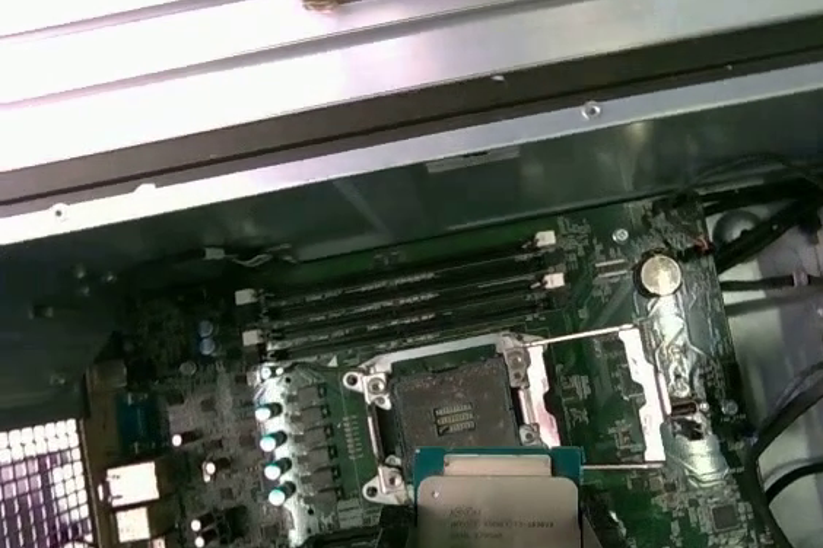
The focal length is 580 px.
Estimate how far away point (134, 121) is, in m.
0.317
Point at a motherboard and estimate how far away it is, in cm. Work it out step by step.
Location: (289, 382)
Edge pixels: (125, 444), (738, 391)
Size in pixels = sqrt((738 - 125)^2 + (444 - 391)^2) = 615 px
Physical size: about 30.3 cm
Distance = focal length * physical size / size in pixels = 580 * 30.3 / 615 = 28.6 cm
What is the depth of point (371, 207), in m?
0.221
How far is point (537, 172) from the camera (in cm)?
21.8
